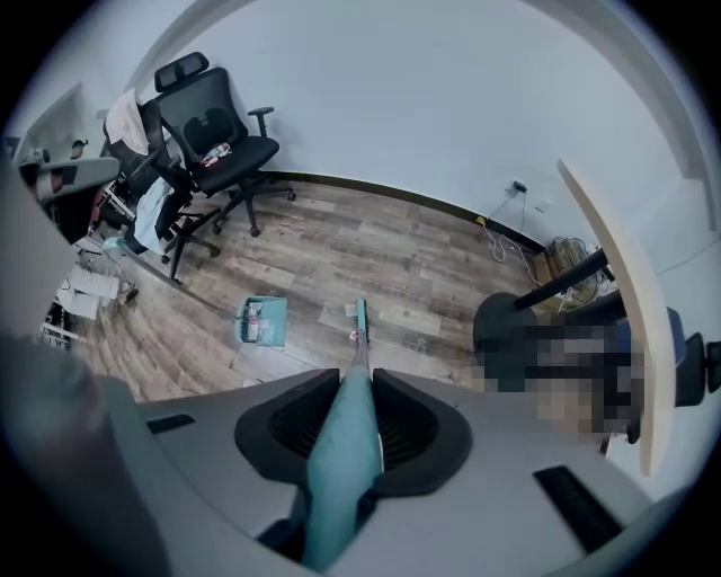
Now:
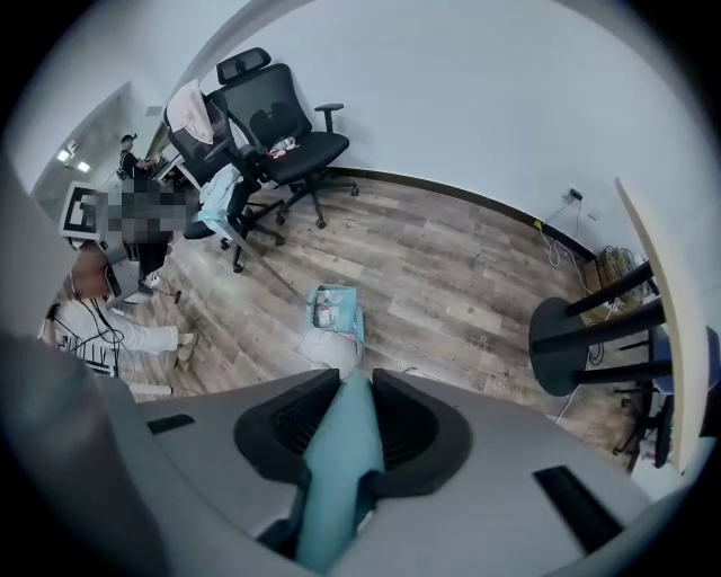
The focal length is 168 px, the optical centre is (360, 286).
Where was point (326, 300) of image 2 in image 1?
[258, 312]
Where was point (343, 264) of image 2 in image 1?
[274, 273]
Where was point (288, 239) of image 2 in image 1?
[224, 249]
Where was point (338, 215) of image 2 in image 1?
[273, 222]
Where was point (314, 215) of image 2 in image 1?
[248, 223]
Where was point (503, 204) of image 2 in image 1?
[443, 202]
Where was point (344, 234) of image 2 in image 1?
[277, 242]
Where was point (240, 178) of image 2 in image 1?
[171, 190]
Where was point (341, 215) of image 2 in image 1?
[276, 222]
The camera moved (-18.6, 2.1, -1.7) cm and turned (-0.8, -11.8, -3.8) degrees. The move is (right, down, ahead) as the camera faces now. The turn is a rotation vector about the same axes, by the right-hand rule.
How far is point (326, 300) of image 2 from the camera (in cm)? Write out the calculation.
Same point in image 1: (258, 312)
Lens distortion: too large to triangulate
Depth by eye ~ 90.6 cm
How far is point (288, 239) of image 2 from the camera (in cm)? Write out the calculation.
Same point in image 1: (224, 249)
Lens distortion: too large to triangulate
Depth by eye ~ 115.9 cm
